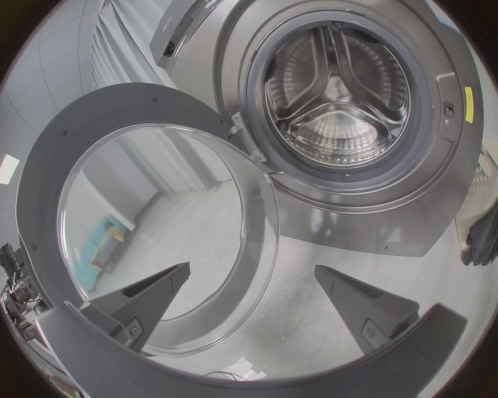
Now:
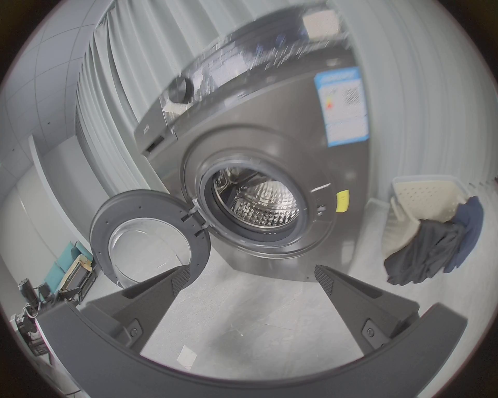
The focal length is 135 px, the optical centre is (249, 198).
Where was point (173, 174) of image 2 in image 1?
[202, 76]
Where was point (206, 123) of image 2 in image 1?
out of view
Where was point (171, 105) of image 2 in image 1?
out of view
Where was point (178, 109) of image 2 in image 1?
out of view
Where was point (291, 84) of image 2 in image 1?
out of view
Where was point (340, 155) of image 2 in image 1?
out of view
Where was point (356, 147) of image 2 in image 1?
out of view
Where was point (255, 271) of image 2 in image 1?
[310, 237]
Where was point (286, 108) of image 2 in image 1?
out of view
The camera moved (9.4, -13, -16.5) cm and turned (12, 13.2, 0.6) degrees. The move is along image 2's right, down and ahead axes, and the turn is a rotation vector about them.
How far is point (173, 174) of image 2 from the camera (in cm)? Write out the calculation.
Same point in image 1: (202, 76)
Lens distortion: too large to triangulate
Estimated depth ≈ 39.6 cm
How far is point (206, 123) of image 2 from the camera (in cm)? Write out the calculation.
Same point in image 1: out of view, so can't triangulate
Estimated depth ≈ 24.8 cm
